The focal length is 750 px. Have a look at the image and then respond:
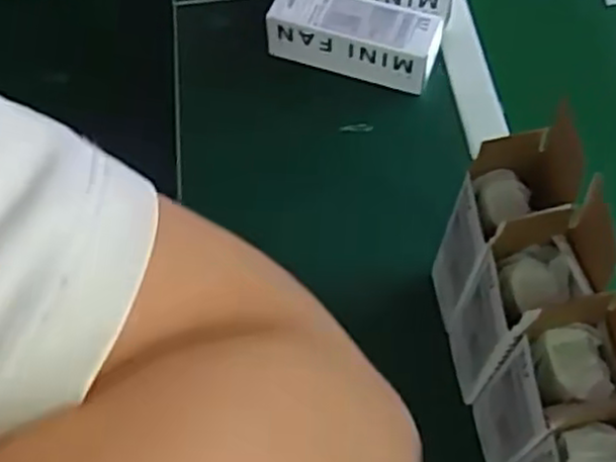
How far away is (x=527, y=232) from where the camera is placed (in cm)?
50.5

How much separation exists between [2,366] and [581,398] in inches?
15.67

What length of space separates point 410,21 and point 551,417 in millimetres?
446

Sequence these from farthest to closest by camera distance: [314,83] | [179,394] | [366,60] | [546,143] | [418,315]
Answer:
[314,83] → [366,60] → [418,315] → [546,143] → [179,394]

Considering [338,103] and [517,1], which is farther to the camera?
[517,1]

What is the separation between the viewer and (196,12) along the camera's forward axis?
0.86 metres

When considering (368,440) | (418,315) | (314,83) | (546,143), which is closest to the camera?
(368,440)

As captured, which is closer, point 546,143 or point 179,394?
point 179,394

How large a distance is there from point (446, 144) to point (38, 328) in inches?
30.57

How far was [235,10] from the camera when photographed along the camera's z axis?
85.1 centimetres

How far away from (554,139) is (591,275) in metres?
0.10

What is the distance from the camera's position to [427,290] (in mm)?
680

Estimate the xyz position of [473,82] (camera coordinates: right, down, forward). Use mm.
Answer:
(196, -177, 884)

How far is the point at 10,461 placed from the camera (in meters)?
0.14

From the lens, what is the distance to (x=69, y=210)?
0.510 ft

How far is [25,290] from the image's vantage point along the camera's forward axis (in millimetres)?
145

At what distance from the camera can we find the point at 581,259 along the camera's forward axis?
50.7 centimetres

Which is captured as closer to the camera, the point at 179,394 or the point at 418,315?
the point at 179,394

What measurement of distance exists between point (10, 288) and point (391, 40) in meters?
0.66

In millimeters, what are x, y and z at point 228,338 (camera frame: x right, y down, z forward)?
(-18, 24, 165)

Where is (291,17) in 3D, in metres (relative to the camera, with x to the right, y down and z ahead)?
(-0.017, -0.226, 0.778)

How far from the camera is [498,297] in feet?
1.67
